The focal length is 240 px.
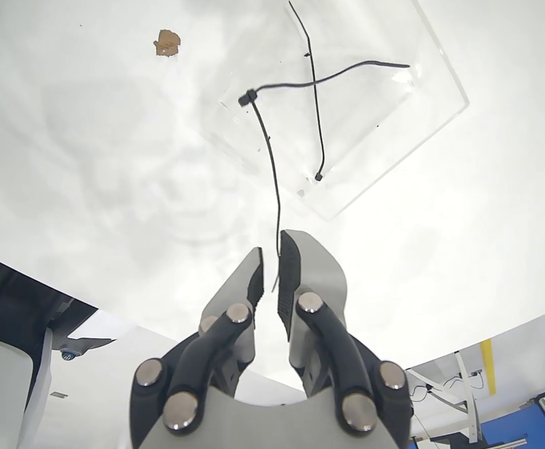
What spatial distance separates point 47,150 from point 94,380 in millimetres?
2287

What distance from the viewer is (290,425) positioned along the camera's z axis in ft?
0.176

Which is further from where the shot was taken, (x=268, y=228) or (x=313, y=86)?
(x=268, y=228)

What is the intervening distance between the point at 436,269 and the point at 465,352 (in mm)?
2581

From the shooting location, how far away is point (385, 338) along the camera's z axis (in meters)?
0.347

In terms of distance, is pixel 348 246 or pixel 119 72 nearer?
pixel 119 72

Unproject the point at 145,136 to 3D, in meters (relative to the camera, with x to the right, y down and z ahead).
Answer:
(-0.080, -0.054, 0.152)

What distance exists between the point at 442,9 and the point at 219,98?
0.133 m

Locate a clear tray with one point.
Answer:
(447,85)

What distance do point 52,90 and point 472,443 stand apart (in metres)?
2.533

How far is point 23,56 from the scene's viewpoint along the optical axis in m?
0.120

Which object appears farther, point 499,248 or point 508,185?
point 499,248

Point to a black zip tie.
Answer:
(270, 142)

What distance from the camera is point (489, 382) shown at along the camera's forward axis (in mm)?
2602

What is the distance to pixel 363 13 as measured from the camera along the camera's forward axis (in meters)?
0.122

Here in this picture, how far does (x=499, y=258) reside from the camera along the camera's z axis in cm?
25.7

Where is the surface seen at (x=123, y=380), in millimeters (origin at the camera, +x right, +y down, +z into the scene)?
(-1118, 1164, 1751)

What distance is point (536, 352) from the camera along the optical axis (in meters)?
2.266

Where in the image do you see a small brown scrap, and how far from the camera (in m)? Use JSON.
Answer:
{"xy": [168, 44], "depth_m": 0.125}

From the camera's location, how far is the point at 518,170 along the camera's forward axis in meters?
0.188
